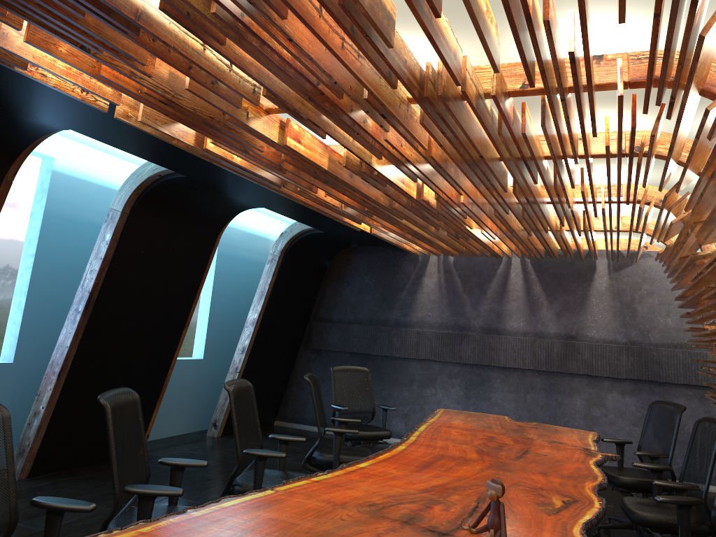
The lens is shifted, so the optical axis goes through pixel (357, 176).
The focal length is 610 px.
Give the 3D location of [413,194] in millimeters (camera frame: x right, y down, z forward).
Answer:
(524, 165, 5783)

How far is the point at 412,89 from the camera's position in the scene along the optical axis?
10.7ft

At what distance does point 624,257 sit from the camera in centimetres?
895

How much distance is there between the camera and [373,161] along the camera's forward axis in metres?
4.82

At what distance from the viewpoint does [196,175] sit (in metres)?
6.14

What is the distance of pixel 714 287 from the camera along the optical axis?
16.6 ft

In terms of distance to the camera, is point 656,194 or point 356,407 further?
point 356,407

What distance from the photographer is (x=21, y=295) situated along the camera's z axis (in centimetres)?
661

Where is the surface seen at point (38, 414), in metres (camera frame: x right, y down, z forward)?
(-3.13, 2.34, 6.02)

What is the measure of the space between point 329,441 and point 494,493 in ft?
23.2

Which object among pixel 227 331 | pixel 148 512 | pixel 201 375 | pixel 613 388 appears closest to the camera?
pixel 148 512

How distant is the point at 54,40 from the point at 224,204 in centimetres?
429

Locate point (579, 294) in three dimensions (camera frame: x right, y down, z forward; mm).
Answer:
(3268, 1735, 9054)

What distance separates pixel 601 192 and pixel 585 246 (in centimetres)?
377

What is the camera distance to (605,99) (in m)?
4.81

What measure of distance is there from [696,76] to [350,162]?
2685 millimetres

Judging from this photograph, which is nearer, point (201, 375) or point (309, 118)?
point (309, 118)

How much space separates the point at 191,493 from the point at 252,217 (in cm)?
536

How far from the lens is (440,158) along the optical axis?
460 cm

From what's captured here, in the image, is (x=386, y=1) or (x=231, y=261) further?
(x=231, y=261)

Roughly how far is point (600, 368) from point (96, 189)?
284 inches

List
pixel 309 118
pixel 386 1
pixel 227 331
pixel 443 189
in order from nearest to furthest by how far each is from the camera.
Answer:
1. pixel 386 1
2. pixel 309 118
3. pixel 443 189
4. pixel 227 331

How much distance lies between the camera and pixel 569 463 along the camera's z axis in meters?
4.60
